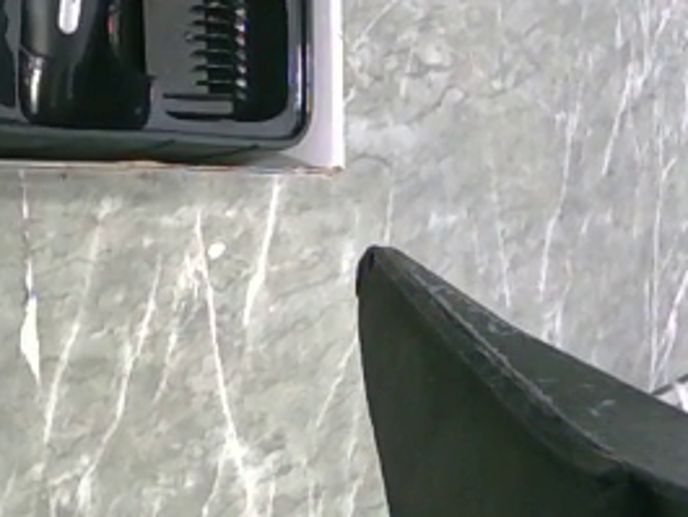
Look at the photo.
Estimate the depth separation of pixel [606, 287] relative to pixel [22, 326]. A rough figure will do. The depth gap between pixel [22, 326] and the farther pixel [606, 287] is 0.32 meters.
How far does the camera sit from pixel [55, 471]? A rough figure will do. Measured from the camera, pixel [55, 471] is 0.33 meters away.
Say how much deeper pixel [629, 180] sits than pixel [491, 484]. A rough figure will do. Pixel [629, 180] is farther from the camera than pixel [491, 484] by 0.56 meters.
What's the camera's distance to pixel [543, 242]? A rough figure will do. Looking through the camera, pixel [543, 242] is about 0.58 meters away.
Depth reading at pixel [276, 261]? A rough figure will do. Pixel [276, 261] appears at a camera distance of 0.41 meters.
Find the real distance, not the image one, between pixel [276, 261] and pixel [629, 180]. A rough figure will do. Straight-line distance, pixel [276, 261] to pixel [629, 180]: 0.32 meters.
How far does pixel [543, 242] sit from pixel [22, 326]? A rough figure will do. Between pixel [22, 326] and pixel [543, 242], the distance is 0.34 meters.
